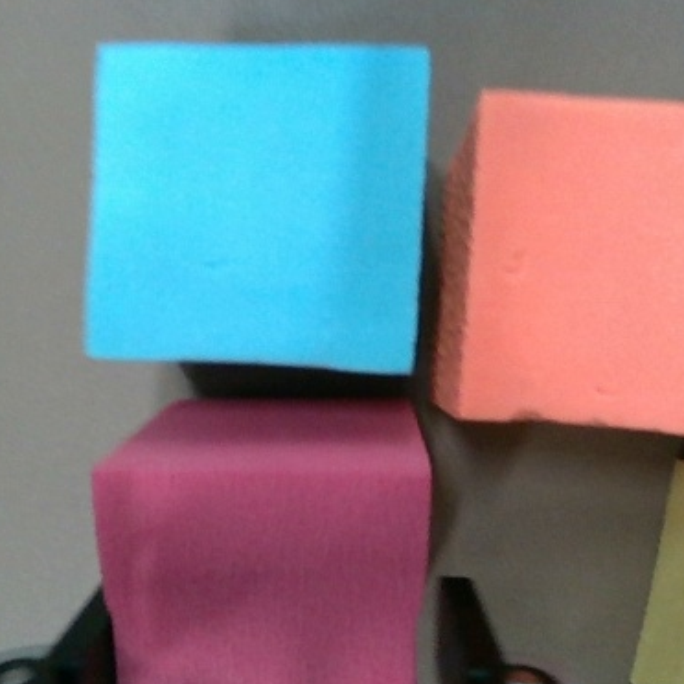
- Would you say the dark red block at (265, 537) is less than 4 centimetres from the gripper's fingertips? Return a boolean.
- False
